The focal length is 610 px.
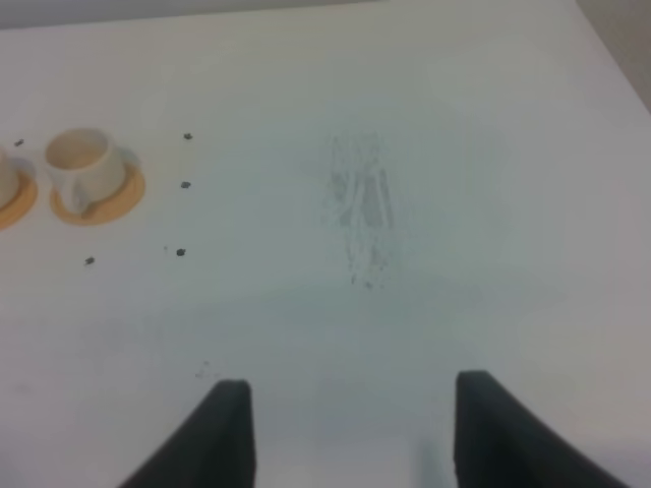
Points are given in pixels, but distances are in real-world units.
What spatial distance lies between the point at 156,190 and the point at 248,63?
18.9 centimetres

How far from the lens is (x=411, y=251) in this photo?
17.70 inches

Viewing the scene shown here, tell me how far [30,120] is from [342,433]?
415mm

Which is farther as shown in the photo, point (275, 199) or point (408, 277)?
point (275, 199)

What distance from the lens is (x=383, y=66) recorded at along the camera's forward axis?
600 millimetres

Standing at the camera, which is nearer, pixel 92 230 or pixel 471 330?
pixel 471 330

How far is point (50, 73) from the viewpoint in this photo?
61.6cm

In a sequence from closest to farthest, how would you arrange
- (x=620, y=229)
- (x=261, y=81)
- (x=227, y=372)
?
(x=227, y=372), (x=620, y=229), (x=261, y=81)

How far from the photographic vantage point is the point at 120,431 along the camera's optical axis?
369 mm

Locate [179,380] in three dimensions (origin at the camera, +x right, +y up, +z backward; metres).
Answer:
(-0.091, -0.084, -0.389)

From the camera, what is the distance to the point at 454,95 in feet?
1.86

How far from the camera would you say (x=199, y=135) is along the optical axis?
1.789 feet

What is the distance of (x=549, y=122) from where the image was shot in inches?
21.03

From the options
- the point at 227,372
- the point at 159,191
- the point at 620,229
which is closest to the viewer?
the point at 227,372

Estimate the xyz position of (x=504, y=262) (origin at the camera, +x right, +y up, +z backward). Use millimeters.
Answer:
(129, -10, -438)

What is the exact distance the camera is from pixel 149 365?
0.40 metres

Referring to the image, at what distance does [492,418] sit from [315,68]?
54.6cm

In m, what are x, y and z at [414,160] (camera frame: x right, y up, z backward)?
(0.076, 0.074, -0.513)

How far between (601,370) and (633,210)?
146mm

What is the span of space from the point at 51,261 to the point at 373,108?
0.30m

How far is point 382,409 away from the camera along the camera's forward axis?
1.218 feet

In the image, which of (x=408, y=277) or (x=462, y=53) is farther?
(x=462, y=53)

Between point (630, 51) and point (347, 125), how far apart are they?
281mm
